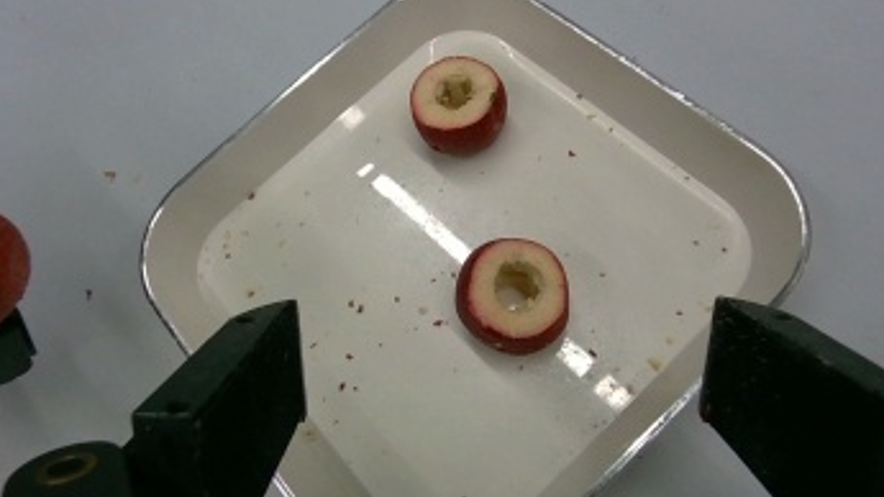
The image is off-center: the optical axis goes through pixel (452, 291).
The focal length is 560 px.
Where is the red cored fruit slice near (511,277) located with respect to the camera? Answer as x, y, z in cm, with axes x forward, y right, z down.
15.1, 1.6, -0.4
